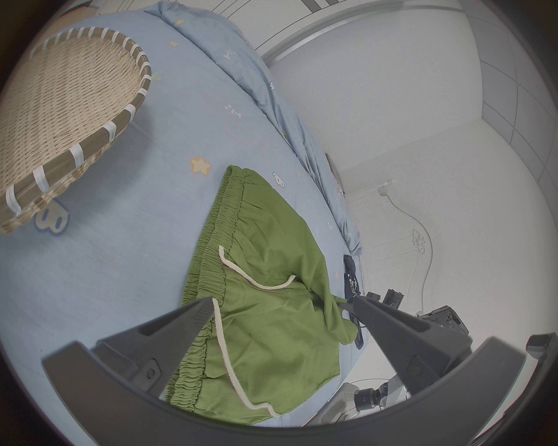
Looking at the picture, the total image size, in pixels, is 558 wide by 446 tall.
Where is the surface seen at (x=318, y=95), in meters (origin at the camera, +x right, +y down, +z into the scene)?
(0.376, -1.216, 1.138)

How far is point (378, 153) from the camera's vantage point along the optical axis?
160.5cm

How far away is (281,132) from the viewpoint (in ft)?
1.816

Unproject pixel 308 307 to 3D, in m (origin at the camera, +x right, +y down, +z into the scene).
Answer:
(0.057, 0.158, 0.258)

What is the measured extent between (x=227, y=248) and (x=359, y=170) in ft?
6.751

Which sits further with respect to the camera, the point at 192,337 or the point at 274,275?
the point at 274,275

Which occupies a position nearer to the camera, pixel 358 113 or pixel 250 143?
pixel 250 143

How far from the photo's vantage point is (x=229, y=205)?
0.686 feet

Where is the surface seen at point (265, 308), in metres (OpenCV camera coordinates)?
(-0.018, 0.115, 0.186)

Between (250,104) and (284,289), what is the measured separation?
0.556m

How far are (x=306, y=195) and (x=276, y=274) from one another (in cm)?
38.7

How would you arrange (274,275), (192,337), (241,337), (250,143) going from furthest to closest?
(250,143)
(274,275)
(241,337)
(192,337)

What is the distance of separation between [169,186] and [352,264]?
82.7cm

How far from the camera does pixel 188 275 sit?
144 mm

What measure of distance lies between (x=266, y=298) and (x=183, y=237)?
0.131 metres

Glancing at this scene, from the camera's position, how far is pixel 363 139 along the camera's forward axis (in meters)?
1.491

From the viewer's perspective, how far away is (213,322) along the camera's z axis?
13.8cm

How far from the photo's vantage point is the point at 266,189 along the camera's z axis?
10.01 inches

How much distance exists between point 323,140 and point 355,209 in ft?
2.833

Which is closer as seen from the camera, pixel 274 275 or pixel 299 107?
pixel 274 275

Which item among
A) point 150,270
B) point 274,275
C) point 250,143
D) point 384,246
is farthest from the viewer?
point 384,246

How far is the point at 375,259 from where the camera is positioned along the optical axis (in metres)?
1.150

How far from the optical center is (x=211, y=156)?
0.230 meters
